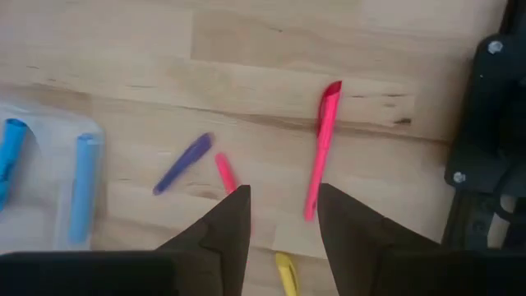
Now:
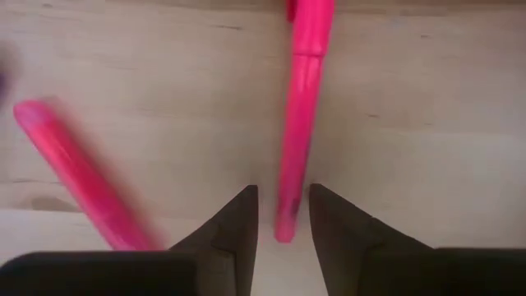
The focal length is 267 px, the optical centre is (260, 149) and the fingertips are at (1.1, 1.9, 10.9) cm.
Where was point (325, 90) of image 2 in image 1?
[328, 160]
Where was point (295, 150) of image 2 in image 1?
[316, 179]
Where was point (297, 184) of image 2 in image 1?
[315, 196]
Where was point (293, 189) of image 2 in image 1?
[314, 197]
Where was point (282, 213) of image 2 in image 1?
[307, 207]
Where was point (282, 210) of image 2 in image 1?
[307, 206]
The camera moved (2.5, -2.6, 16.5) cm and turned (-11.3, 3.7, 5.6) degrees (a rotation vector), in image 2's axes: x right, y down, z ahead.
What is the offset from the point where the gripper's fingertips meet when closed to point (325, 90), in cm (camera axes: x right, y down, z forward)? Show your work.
In image 1: (328, 160)
Lens distortion: small
Corrected for the turn = (328, 160) rotated by (11.3, -3.7, -5.6) degrees = (309, 101)
Disparity in x = 309 - 325 = -16 px
Pixels from centre = 309 - 260 = 49 px
Depth = (focal length * move right - pixels from centre * move ahead) / disparity = (267 * 2.5 - 49 * 16.5) / (-16) = (667.5 - 808.5) / (-16) = -141 / (-16) = 8.8 cm
Right of the camera = (x - centre x) * depth / focal length = (325 - 260) * 8.8 / 267 = 2.1 cm
Down from the camera = (y - centre y) * depth / focal length = (90 - 149) * 8.8 / 267 = -1.9 cm
Offset = (right, down, depth) - fingertips = (2.1, -1.9, 8.8) - (1.1, 1.9, 10.9) = (1.0, -3.8, -2.1) cm
Between the fingers? no
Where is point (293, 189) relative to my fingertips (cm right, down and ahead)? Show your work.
In image 1: (314, 197)
Lens distortion: small
Corrected for the turn = (314, 197) rotated by (11.3, -3.7, -5.6) degrees = (297, 139)
Disparity in y = 139 - 189 = -50 px
Pixels from centre = 139 - 149 = -10 px
Depth = (focal length * move down - pixels from centre * move ahead) / disparity = (267 * (-2.6) - (-10) * 16.5) / (-50) = (-694.2 - (-165)) / (-50) = -529.2 / (-50) = 10.6 cm
Right of the camera = (x - centre x) * depth / focal length = (293 - 260) * 10.6 / 267 = 1.3 cm
Down from the camera = (y - centre y) * depth / focal length = (189 - 149) * 10.6 / 267 = 1.6 cm
Offset = (right, down, depth) - fingertips = (1.3, 1.6, 10.6) - (1.1, 1.9, 10.9) = (0.2, -0.3, -0.3) cm
Between the fingers? yes
